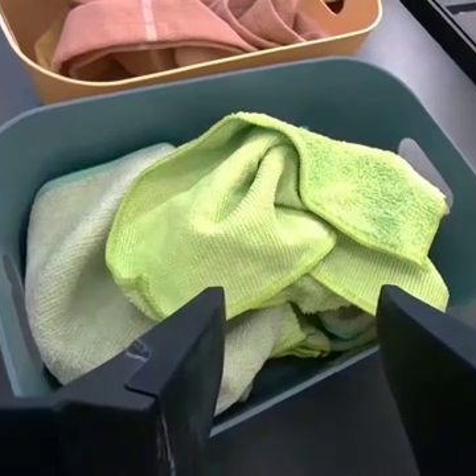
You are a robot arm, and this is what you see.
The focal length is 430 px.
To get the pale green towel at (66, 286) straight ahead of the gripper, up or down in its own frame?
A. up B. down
B
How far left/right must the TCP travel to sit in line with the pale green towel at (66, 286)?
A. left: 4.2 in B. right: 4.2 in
A
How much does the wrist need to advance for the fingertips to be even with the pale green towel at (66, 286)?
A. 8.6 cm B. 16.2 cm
A
